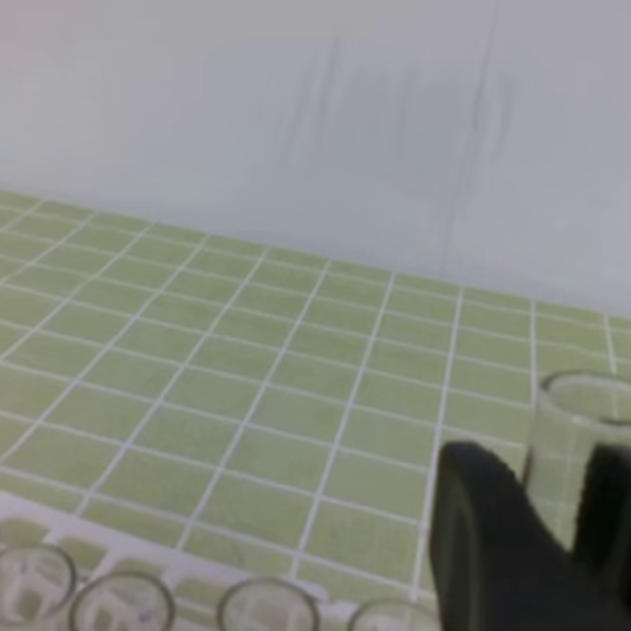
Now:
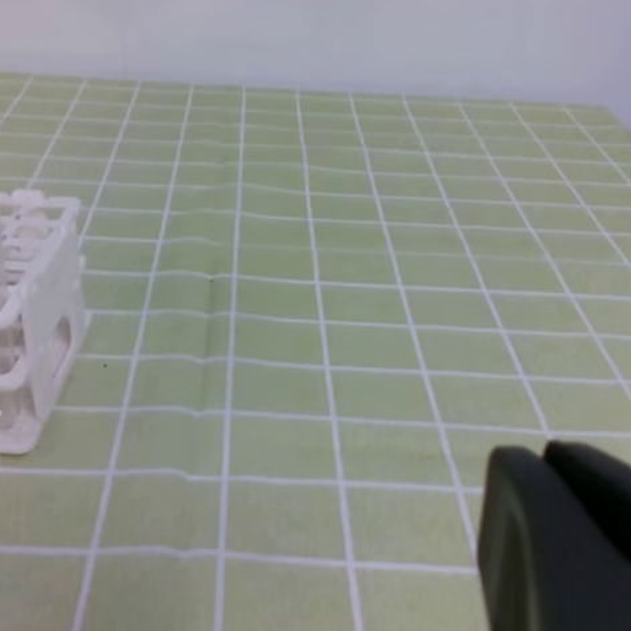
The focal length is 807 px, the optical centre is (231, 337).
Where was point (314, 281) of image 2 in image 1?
out of view
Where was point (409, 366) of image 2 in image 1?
out of view
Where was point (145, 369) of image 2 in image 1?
out of view
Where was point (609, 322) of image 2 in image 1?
out of view
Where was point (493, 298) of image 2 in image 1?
out of view
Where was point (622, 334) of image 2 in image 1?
out of view
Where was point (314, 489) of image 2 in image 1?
out of view
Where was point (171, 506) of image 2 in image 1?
out of view
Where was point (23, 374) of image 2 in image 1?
out of view
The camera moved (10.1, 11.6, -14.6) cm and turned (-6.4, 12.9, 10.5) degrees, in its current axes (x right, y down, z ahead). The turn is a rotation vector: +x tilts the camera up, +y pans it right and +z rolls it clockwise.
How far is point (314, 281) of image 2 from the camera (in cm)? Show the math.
Match in image 1: out of view, so can't triangulate
Depth ≈ 46.6 cm
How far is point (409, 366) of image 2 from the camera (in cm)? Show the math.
Match in image 1: out of view, so can't triangulate
Depth ≈ 40.2 cm
